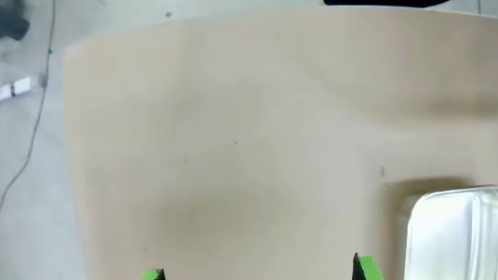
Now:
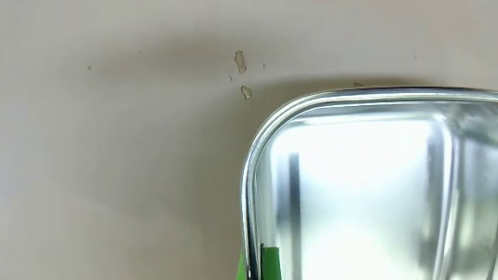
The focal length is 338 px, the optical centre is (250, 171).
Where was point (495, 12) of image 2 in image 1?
[495, 132]
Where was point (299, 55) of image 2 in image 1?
[406, 168]
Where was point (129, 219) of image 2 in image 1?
[326, 248]
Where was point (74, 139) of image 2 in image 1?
[300, 208]
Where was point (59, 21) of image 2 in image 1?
[292, 145]
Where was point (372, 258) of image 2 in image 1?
[438, 262]
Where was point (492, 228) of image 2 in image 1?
[494, 243]
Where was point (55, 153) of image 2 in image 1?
[287, 215]
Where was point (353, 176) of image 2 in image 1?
[429, 222]
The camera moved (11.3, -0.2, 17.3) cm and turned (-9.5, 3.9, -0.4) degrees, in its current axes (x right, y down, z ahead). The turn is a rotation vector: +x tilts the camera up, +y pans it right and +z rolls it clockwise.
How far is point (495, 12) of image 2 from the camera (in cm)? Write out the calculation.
Same point in image 1: (495, 132)
Lens distortion: too large to triangulate
Estimated depth ≈ 14.5 cm
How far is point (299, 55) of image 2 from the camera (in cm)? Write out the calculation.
Same point in image 1: (406, 168)
Lens distortion: too large to triangulate
Estimated depth ≈ 14.8 cm
